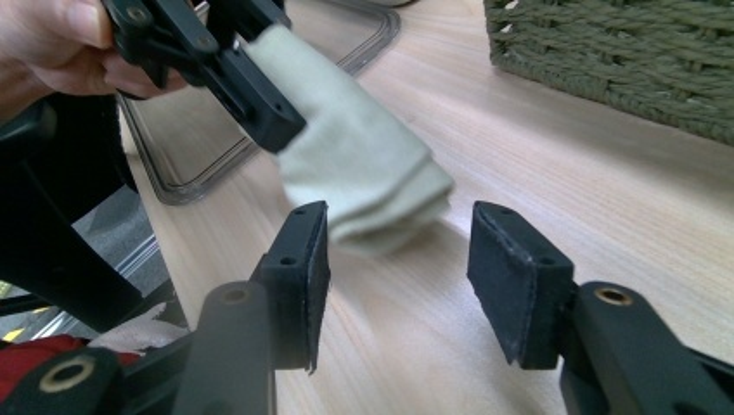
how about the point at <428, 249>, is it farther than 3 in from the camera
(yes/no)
yes
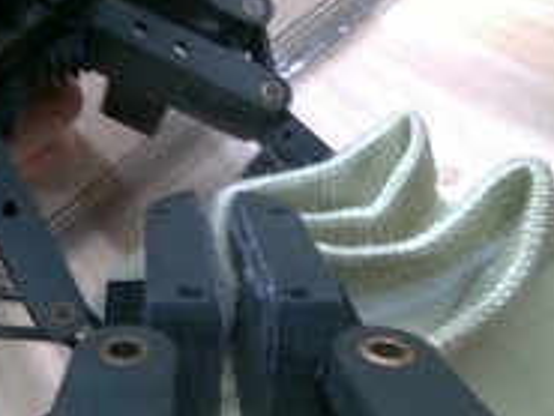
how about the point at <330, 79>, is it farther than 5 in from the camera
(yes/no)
yes
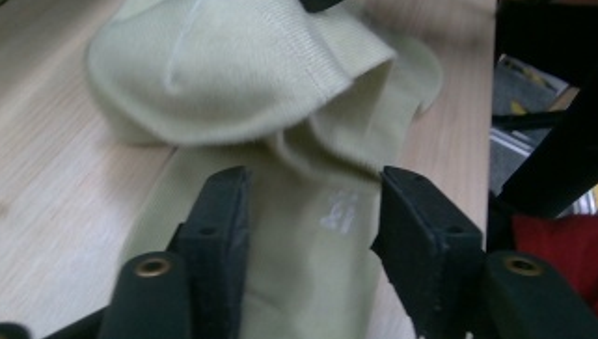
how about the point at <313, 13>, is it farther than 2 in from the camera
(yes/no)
yes
